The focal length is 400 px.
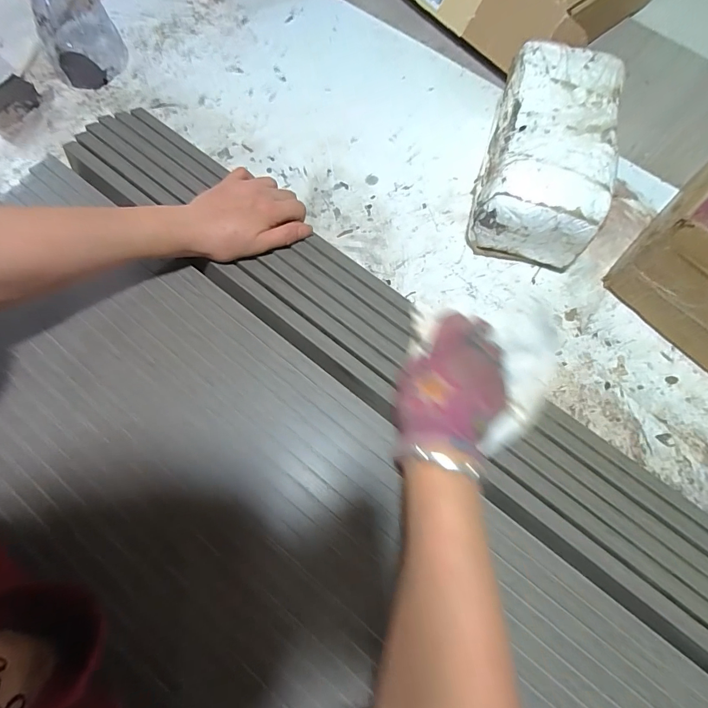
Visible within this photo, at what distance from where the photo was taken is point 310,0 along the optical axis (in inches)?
25.18

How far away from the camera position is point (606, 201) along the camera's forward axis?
403 millimetres

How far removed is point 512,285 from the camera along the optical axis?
485 mm

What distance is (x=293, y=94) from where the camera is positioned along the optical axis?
1.924ft

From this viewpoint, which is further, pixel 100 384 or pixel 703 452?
pixel 703 452

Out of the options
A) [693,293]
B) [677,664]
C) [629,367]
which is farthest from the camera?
[629,367]

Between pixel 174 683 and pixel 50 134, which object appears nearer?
pixel 174 683

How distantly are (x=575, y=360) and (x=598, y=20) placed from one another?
0.47 metres

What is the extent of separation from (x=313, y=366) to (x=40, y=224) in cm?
24.3

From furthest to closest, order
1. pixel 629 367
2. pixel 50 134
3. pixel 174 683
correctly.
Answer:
pixel 50 134 > pixel 629 367 > pixel 174 683

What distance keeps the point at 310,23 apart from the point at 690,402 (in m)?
0.72

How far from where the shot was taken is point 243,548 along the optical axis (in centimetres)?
31.5

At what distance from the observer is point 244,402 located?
1.156ft

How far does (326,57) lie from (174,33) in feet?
0.79

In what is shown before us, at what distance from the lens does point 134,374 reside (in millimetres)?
356

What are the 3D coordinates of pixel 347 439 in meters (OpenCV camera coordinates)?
(-0.006, 0.076, 0.347)

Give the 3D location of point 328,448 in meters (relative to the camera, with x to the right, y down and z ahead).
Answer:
(-0.022, 0.083, 0.343)

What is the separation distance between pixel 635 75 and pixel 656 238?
367 millimetres

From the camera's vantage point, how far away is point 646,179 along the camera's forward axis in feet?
1.80

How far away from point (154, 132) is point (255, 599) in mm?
504

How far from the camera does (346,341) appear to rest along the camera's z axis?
1.271 feet

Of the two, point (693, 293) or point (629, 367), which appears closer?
point (693, 293)

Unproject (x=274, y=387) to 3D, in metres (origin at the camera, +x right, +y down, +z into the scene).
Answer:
(-0.074, 0.031, 0.361)
